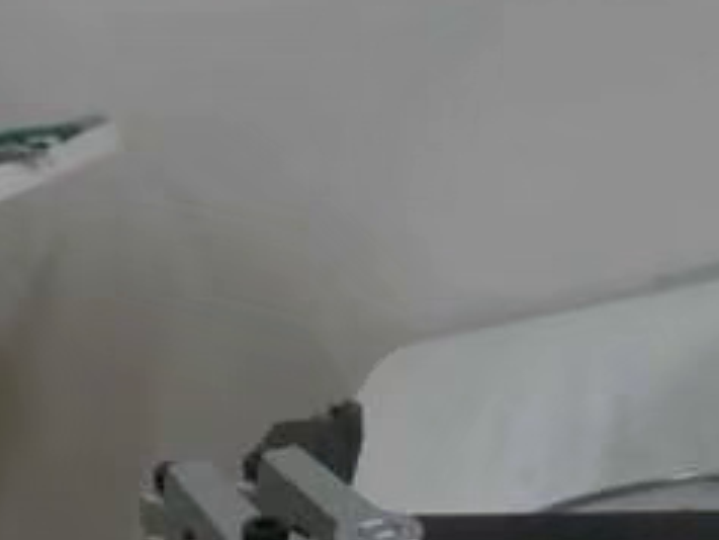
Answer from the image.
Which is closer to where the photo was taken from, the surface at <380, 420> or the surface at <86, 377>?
the surface at <380, 420>
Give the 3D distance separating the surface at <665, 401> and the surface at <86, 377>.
490 mm
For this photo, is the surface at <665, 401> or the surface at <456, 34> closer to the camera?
the surface at <665, 401>
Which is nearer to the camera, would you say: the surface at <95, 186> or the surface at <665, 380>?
the surface at <665, 380>
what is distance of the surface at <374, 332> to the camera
742 mm
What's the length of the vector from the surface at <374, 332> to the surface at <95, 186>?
234 mm
